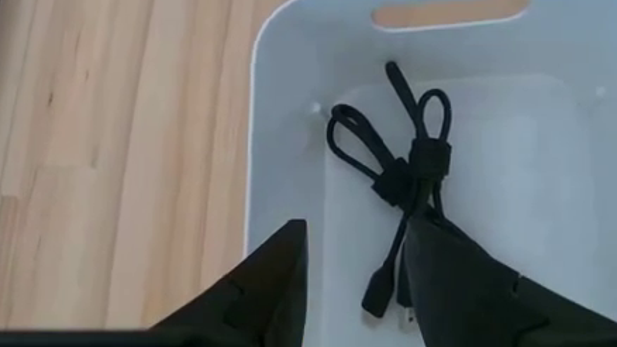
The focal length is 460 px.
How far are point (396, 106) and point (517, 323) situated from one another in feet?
0.571

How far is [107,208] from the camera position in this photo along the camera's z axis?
0.271 m

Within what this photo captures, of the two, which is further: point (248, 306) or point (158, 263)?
point (158, 263)

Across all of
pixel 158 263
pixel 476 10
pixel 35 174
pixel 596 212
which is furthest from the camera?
pixel 35 174

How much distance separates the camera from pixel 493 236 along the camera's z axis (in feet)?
0.668

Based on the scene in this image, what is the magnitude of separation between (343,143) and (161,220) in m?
0.112

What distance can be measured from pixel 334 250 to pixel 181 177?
9.9cm

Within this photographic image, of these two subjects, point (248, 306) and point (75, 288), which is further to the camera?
point (75, 288)

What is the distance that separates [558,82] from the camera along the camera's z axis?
0.673 feet

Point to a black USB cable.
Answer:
(407, 167)

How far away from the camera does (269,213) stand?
0.173m

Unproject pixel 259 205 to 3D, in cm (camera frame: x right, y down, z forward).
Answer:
(-1.7, 1.1, 16.3)

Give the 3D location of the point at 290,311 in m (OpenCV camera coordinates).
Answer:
(-0.003, 0.023, 0.078)

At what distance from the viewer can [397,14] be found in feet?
0.776

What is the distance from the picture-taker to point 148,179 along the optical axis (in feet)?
0.872

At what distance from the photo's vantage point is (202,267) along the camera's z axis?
0.247 m

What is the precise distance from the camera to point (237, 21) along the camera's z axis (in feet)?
0.874

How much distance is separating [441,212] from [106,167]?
197 millimetres
